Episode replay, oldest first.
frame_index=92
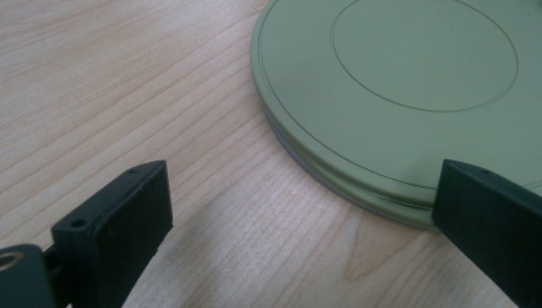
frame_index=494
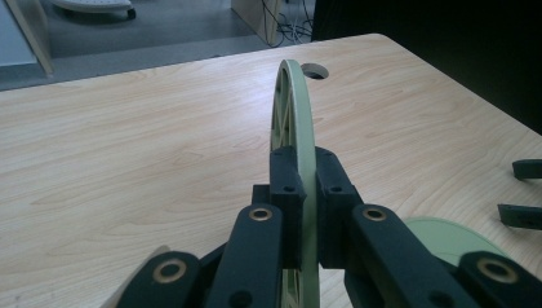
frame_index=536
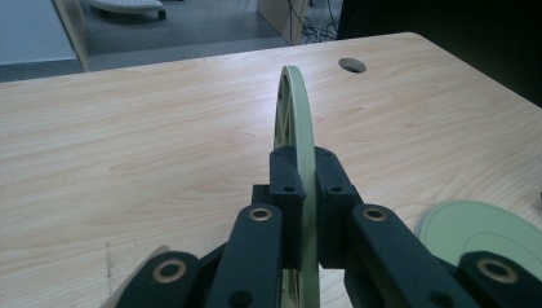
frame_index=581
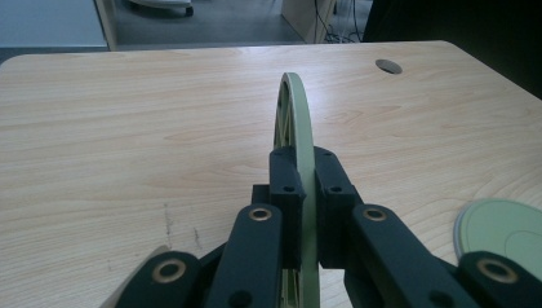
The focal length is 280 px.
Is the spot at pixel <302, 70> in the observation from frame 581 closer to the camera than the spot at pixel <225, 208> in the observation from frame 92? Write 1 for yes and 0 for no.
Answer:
0
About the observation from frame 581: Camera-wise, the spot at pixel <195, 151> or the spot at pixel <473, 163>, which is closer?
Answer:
the spot at pixel <195, 151>
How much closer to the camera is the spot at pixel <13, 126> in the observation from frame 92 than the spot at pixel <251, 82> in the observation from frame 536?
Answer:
275 mm
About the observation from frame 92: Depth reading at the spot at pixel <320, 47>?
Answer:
around 126 mm
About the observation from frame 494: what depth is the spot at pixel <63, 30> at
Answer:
around 1479 mm
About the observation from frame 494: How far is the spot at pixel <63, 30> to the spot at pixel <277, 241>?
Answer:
around 1918 mm
